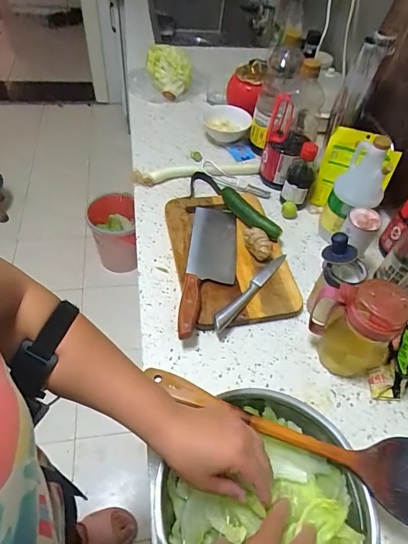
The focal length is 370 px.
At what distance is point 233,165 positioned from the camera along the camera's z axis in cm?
87.3

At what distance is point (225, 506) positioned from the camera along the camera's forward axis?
1.325ft

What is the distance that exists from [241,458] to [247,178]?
63.8 cm

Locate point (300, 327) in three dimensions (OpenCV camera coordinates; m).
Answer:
(0.164, 0.094, 0.635)

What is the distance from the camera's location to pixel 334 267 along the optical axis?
56.5 centimetres

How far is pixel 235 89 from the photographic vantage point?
3.171ft

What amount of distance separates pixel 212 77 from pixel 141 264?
61.9 centimetres

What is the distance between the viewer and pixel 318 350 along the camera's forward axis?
23.88 inches

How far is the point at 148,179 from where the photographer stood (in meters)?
0.82

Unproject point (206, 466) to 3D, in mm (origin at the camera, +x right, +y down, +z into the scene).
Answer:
(2, 184, 352)

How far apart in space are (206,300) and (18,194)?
2.19 metres

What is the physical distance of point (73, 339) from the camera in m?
0.38

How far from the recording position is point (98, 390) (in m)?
0.36

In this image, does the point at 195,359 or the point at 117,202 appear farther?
the point at 117,202

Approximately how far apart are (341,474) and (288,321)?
25.0cm

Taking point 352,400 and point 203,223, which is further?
point 203,223

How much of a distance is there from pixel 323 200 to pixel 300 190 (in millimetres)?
81

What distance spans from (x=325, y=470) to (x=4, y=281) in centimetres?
41.6

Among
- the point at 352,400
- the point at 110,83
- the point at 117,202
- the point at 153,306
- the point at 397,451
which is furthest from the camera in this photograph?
the point at 110,83

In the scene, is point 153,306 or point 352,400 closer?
point 352,400

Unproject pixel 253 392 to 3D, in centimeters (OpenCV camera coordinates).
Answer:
(6.4, 15.6, 48.4)

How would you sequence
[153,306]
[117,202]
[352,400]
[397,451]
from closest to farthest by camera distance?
[397,451] < [352,400] < [153,306] < [117,202]

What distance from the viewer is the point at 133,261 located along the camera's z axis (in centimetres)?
146.3
